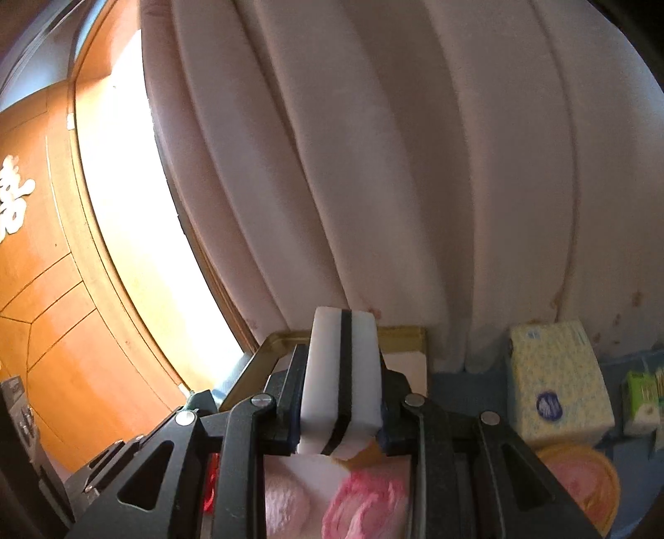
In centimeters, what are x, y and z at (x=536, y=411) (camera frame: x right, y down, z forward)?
(15.1, 9.5, 12.9)

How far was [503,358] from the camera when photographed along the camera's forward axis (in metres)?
0.219

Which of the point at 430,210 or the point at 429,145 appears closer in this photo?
the point at 429,145

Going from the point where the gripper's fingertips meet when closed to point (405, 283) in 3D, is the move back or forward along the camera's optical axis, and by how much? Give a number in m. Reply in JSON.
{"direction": "forward", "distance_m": 0.079}

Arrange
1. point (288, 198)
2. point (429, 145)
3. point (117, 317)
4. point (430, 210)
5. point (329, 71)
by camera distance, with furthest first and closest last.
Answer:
point (117, 317)
point (288, 198)
point (430, 210)
point (429, 145)
point (329, 71)

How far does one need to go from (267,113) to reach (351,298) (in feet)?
0.584

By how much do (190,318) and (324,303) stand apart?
1.016 meters

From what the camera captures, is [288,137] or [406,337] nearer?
[288,137]

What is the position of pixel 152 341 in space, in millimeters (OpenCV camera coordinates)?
(-783, 239, 872)

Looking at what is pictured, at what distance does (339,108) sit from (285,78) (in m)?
0.042

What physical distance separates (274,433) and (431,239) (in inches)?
6.54

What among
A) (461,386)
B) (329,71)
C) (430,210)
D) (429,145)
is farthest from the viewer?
(461,386)

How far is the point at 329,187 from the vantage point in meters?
0.164

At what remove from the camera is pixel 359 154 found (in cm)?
15.0

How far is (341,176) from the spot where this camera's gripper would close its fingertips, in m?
0.112

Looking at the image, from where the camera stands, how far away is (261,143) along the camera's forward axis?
0.565ft

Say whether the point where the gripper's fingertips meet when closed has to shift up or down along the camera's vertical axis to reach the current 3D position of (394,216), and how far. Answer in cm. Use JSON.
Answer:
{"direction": "up", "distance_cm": 8.5}

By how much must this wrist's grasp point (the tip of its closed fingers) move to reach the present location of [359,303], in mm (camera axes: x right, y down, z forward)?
(21, -20, 108)

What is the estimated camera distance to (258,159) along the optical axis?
17.7 centimetres

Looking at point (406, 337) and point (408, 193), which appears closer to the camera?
point (408, 193)

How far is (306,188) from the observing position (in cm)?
19.6

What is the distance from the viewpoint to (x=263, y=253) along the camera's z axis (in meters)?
0.227

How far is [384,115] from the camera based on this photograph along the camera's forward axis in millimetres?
135

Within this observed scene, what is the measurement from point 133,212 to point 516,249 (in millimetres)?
1175

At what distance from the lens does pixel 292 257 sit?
225 millimetres

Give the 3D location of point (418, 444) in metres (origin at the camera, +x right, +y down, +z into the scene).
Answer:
(0.023, 0.044, 0.058)

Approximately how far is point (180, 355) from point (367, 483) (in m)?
1.146
